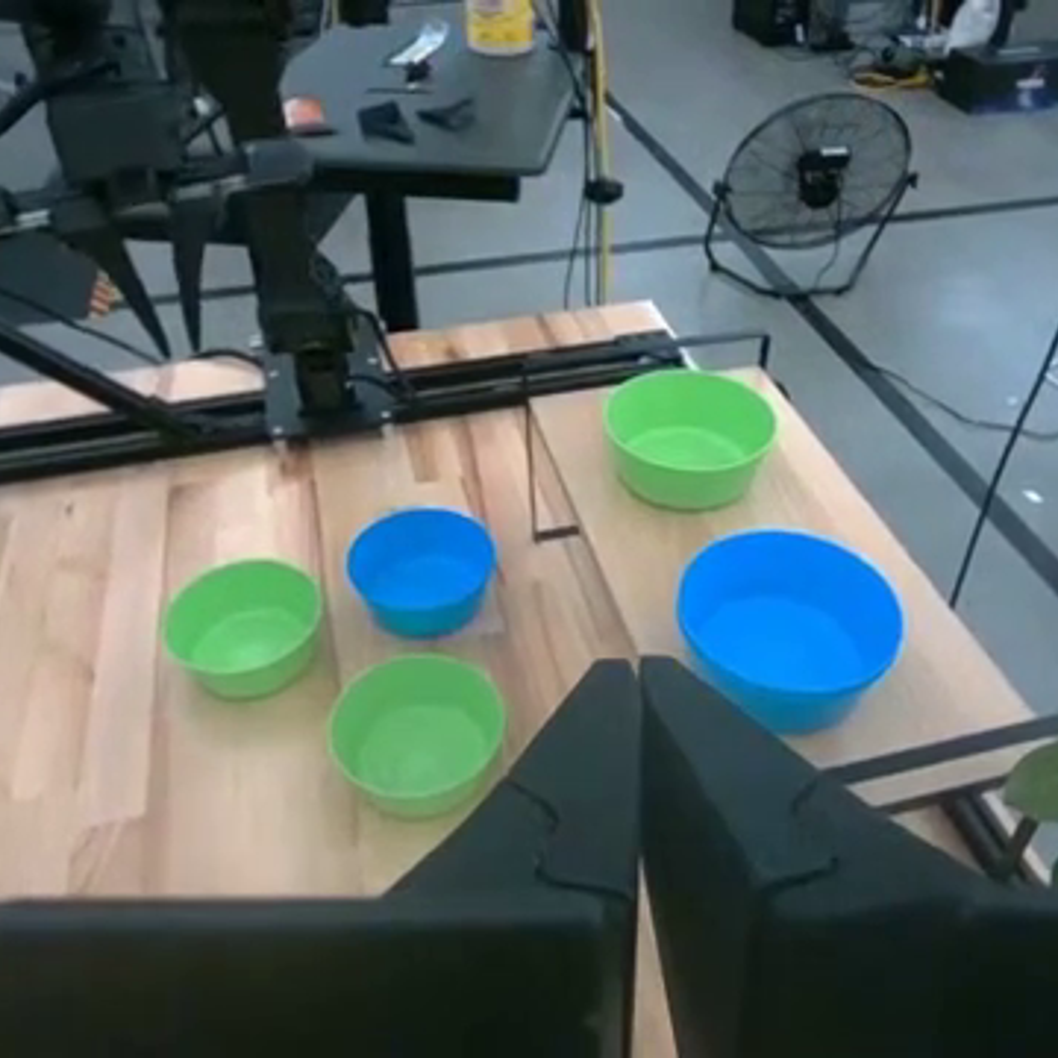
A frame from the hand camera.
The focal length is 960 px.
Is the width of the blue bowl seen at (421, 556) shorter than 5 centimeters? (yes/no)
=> No
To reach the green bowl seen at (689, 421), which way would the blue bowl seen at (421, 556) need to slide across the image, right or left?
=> Right
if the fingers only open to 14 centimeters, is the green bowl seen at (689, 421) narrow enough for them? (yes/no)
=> Yes
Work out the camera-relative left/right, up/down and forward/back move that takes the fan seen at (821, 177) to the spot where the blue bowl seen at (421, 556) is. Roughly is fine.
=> Left by 92 centimeters; down by 108 centimeters; back by 200 centimeters
